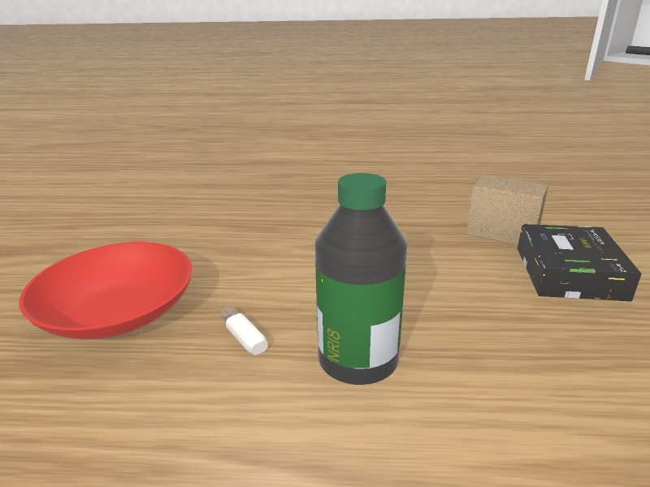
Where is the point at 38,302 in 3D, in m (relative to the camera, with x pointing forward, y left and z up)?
(0.406, 0.239, -0.049)

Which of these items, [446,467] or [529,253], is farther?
[529,253]

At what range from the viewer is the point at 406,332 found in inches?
15.53

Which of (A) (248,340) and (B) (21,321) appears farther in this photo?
(B) (21,321)

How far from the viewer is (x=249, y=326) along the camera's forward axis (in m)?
0.384

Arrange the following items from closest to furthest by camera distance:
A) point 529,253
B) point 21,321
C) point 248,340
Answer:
point 248,340 < point 21,321 < point 529,253

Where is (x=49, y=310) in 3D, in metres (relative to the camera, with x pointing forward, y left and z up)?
(0.408, 0.231, -0.056)

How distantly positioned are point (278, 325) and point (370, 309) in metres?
0.118

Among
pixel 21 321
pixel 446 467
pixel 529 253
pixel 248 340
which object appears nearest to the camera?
pixel 446 467

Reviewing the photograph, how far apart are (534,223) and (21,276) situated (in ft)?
1.701

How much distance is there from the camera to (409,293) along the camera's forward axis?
0.443 m

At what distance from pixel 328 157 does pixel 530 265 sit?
0.407m

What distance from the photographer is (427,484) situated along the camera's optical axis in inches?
10.83

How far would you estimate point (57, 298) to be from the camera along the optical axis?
0.423m

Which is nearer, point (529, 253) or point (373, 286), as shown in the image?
point (373, 286)

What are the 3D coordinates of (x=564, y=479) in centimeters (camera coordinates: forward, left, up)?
(27.7, -13.6, -13.4)

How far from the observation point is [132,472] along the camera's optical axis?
285 mm

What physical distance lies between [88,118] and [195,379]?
0.892 meters

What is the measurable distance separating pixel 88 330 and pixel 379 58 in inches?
65.14

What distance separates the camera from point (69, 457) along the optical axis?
11.61 inches

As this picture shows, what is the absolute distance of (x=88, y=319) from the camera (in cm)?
41.0

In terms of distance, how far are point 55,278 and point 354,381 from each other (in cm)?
28.4

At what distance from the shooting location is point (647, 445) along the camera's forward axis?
0.971 feet
